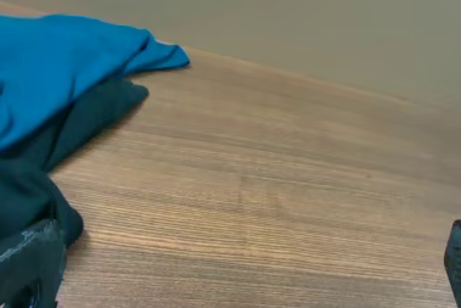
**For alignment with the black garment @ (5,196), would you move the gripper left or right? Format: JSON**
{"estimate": "left"}

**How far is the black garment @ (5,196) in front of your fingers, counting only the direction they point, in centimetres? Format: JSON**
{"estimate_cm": 12.3}

